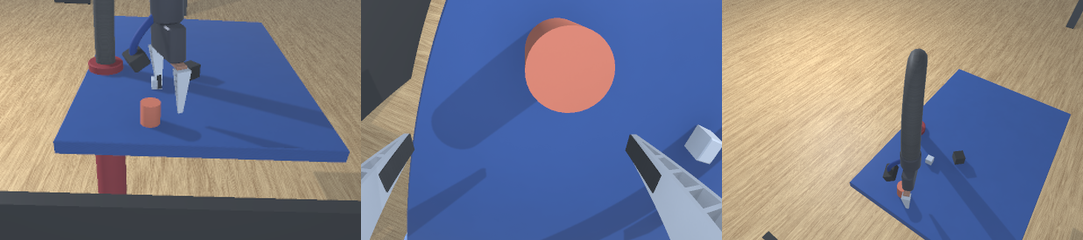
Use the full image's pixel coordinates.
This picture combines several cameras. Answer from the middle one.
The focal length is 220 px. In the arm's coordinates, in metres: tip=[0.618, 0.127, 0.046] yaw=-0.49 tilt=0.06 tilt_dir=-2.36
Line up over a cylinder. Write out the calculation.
Cylinder: pixel (567, 66)
Where the gripper would land: (521, 92)
Gap right in the picture ≈ 0.020 m
Gap up in the picture ≈ 0.033 m
Picture right, in the arm's axes = (cos(yaw), sin(yaw)) = (cos(-0.49), sin(-0.49)) = (0.882, -0.471)
Picture up, in the arm's axes = (-sin(yaw), cos(yaw)) = (0.471, 0.882)
Move = gap right × picture right + gap up × picture up = 0.020 × (0.882, -0.471) + 0.033 × (0.471, 0.882) = (0.033, 0.020) m
Target = tip + move = (0.618, 0.127) + (0.033, 0.020) = (0.651, 0.147) m
Distance to move = √(0.033² + 0.020²) = 0.039 m
Lined up before the move (within 0.02 m)? 0.039 ≥ 0.02, so no
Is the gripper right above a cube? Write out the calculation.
Cube: pixel (704, 144)
Where the gripper would land: (521, 92)
Gap right in the picture ≈ 0.158 m
Gap up in the picture ≈ -0.031 m
Picture right, in the arm's axes = (cos(yaw), sin(yaw)) = (cos(-0.49), sin(-0.49)) = (0.882, -0.471)
Picture up, in the arm's axes = (-sin(yaw), cos(yaw)) = (0.471, 0.882)
Move = gap right × picture right + gap up × picture up = 0.158 × (0.882, -0.471) + (-0.031) × (0.471, 0.882) = (0.125, -0.102) m
Target = tip + move = (0.618, 0.127) + (0.125, -0.102) = (0.743, 0.025) m
Distance to move = √(0.125² + (-0.102)²) = 0.161 m
Lined up (within 0.02 m)? 0.161 ≥ 0.02, so no
